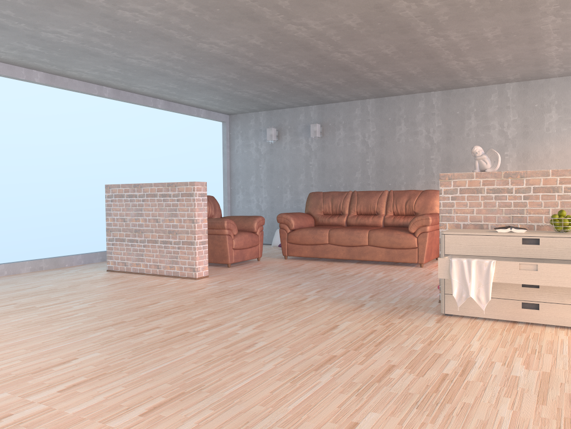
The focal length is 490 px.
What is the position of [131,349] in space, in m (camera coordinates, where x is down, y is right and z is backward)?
(0.79, -0.89, -2.88)

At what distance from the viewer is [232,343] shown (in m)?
2.99

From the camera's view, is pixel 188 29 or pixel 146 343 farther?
pixel 188 29

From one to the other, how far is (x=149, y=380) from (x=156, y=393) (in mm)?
177

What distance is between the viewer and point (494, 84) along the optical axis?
7.15 m

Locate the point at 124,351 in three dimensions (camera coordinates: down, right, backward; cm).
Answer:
(79, -93, -285)

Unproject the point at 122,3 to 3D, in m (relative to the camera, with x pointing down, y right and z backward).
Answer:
(-1.72, -1.33, -4.03)

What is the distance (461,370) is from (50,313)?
3.03 meters

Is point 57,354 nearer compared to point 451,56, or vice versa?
point 57,354

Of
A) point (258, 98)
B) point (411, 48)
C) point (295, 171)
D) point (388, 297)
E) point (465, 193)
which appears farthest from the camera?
point (295, 171)

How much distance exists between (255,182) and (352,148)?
2021mm

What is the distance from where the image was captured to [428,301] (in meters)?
4.11

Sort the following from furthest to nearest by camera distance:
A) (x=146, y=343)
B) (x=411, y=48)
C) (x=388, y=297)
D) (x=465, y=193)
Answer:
(x=411, y=48), (x=388, y=297), (x=465, y=193), (x=146, y=343)

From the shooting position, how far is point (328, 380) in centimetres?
236

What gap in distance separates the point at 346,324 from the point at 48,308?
2.41 m

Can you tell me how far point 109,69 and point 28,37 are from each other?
4.18ft

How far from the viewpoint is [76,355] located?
9.14 feet

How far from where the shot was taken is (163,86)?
7049 millimetres

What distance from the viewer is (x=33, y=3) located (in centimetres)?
401

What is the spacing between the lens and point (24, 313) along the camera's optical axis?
3.83 metres

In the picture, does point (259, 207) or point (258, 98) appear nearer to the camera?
point (258, 98)

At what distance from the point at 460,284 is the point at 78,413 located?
7.96 feet

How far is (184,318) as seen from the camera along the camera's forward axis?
363 cm
